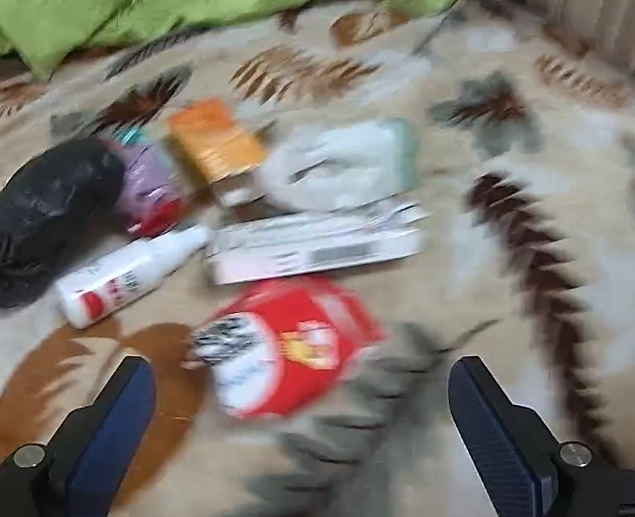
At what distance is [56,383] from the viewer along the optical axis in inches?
7.89

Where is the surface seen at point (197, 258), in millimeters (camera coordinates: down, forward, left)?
(0, 270, 74)

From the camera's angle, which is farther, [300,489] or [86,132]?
[86,132]

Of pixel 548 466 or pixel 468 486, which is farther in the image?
pixel 468 486

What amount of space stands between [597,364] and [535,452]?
183 mm

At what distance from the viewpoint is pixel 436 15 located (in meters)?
0.57

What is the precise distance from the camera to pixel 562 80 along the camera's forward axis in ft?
1.52

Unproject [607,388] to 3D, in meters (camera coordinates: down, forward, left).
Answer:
(0.073, 0.206, -0.162)

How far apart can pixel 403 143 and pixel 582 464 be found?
0.21 metres

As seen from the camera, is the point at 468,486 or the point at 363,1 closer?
the point at 468,486

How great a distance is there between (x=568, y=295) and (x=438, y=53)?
0.35 m

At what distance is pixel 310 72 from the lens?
0.44 metres

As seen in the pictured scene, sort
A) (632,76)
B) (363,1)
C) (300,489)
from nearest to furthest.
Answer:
(300,489) < (632,76) < (363,1)

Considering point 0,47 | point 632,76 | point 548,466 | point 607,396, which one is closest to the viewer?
point 548,466

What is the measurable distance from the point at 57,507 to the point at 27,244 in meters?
0.19

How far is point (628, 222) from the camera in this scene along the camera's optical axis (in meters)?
0.29

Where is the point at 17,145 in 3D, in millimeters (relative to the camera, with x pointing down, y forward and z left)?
(-104, 345, 281)

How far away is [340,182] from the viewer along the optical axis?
270mm

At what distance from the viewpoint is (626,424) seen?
7.67 inches

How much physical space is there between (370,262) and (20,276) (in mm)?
202

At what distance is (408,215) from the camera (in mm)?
254

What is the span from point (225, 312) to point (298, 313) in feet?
0.11

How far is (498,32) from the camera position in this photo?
555mm
